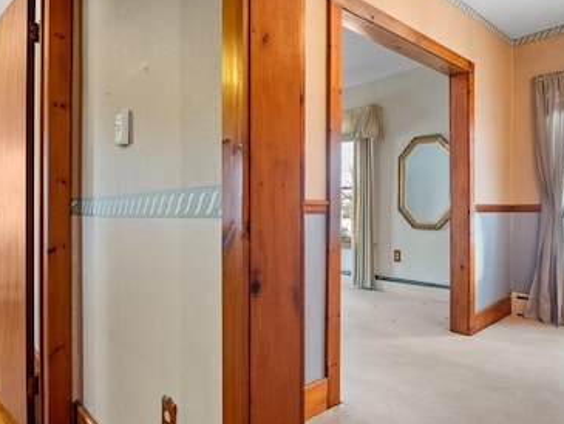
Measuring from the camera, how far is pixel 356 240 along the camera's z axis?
496 cm

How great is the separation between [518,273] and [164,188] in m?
3.38

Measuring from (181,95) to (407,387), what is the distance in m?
1.82

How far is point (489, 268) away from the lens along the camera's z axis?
3268 mm

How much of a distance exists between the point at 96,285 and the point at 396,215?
3732mm

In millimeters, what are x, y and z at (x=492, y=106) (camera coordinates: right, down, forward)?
(1668, -831, 3331)

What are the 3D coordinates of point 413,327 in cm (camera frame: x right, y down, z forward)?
(104, 91, 325)

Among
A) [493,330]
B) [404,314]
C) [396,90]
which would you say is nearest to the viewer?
[493,330]

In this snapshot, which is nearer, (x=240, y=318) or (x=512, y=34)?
(x=240, y=318)

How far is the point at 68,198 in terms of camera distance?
5.54 feet

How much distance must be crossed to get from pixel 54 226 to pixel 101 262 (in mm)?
268

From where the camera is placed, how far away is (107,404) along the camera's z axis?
144cm

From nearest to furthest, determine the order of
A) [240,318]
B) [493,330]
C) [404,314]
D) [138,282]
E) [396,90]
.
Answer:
1. [240,318]
2. [138,282]
3. [493,330]
4. [404,314]
5. [396,90]

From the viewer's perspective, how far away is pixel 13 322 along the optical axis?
1.91 meters

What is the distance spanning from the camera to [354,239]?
4978 mm

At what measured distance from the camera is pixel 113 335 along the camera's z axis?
1420 millimetres

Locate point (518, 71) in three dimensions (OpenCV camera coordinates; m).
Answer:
(2.00, -1.17, 3.55)

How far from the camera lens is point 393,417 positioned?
1.82m

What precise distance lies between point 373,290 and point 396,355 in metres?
2.22

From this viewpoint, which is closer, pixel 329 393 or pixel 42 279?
pixel 42 279

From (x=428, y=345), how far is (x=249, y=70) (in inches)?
99.9

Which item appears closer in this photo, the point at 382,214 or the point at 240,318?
the point at 240,318

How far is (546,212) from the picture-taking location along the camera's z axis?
3.27m
